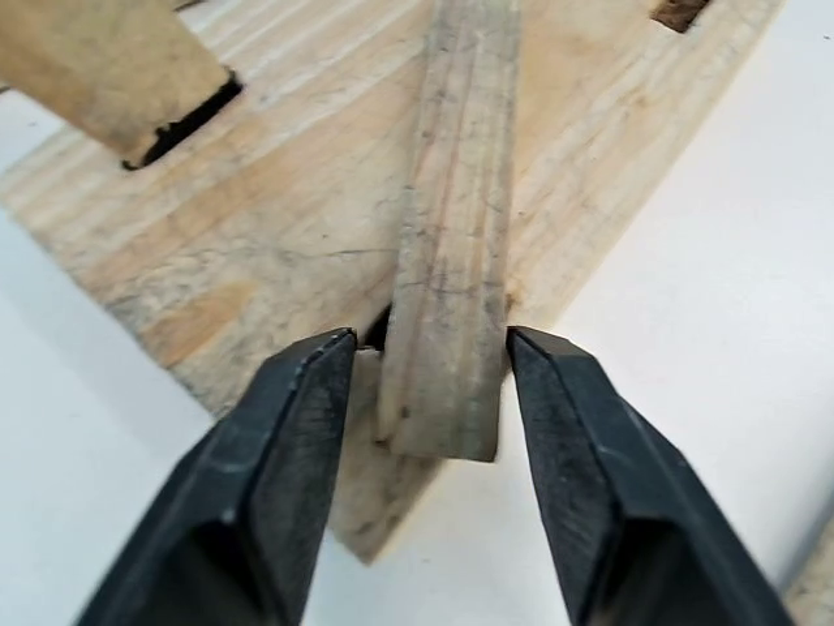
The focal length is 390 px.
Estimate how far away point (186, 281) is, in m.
0.11
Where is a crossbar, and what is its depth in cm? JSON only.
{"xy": [450, 261], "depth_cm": 10.4}
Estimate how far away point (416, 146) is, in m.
0.12
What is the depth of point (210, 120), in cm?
12.8
